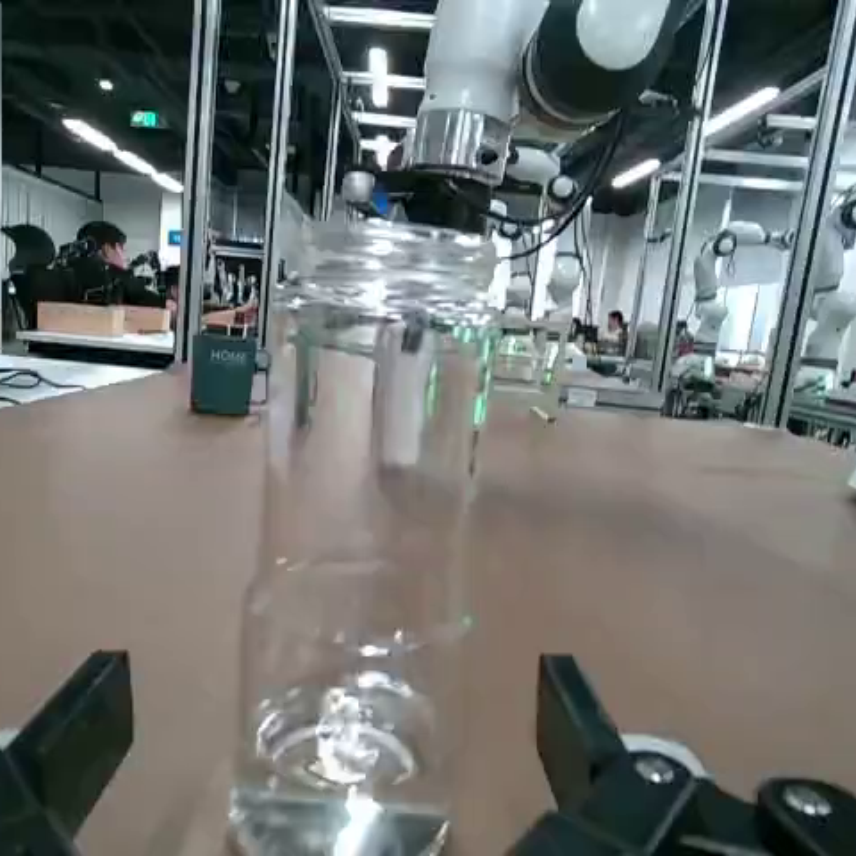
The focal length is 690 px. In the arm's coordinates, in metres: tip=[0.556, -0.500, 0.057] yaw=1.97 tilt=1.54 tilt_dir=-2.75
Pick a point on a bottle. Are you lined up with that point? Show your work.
Bottle: at (364, 569)
Going straight down, the gripper lands at: (326, 820)
Error right in the image ≈ 0.004 m
Error up in the image ≈ 0.016 m
Image right, in the arm's axes = (cos(yaw), sin(yaw)) = (cos(1.97), sin(1.97)) = (-0.389, 0.921)
Image up, in the arm's axes = (-sin(yaw), cos(yaw)) = (-0.921, -0.389)
Move = error right * image right + error up * image up = 0.004 * (-0.389, 0.921) + 0.016 * (-0.921, -0.389) = (-0.016, -0.003) m
New position = tip + move = (0.556, -0.500) + (-0.016, -0.003) = (0.540, -0.503) m
Distance to move = sqrt((-0.016)^2 + (-0.003)^2) = 0.016 m
Lined up (within 0.02 m)? 0.016 < 0.02, so yes
